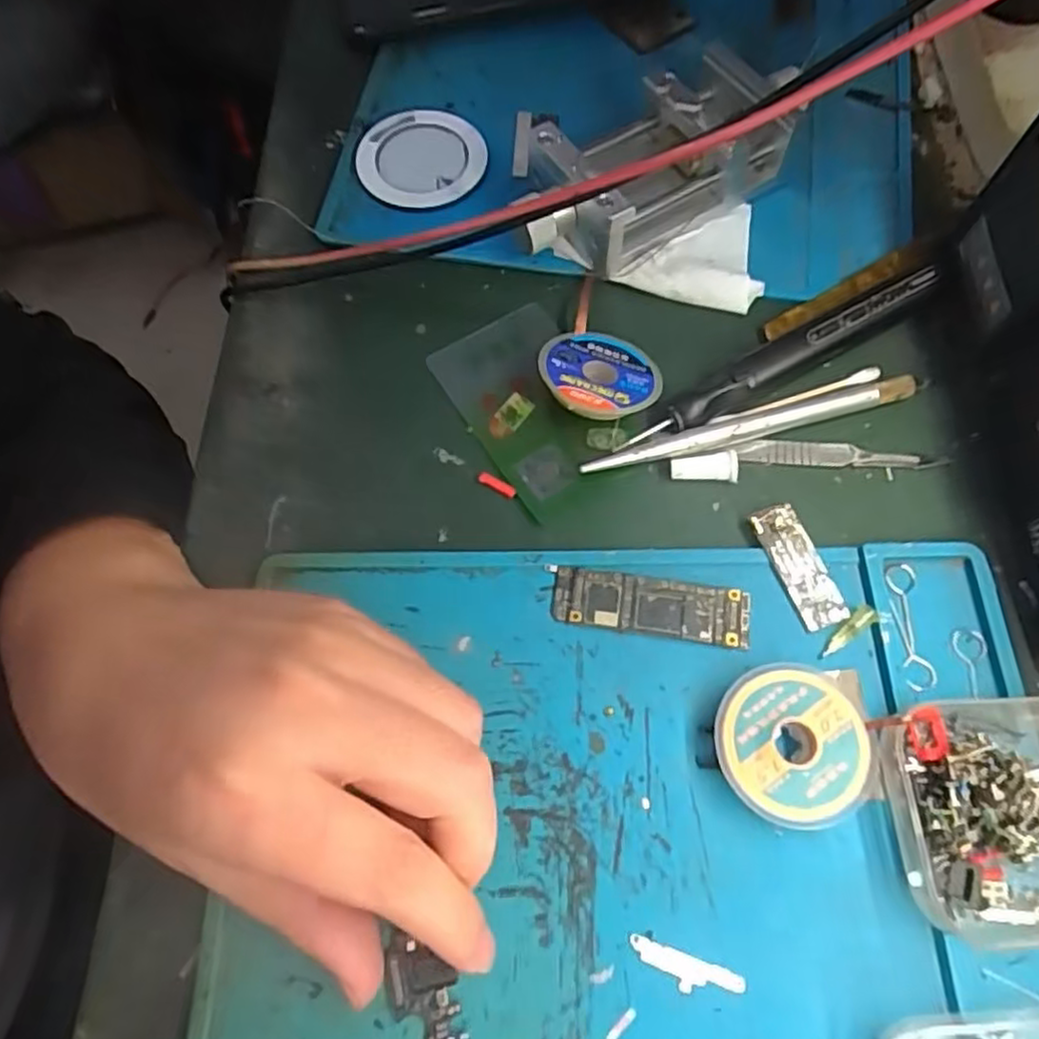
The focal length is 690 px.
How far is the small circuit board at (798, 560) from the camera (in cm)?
23.5
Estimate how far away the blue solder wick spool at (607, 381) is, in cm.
25.7
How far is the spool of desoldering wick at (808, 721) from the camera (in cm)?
20.9
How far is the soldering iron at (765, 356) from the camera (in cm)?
25.6
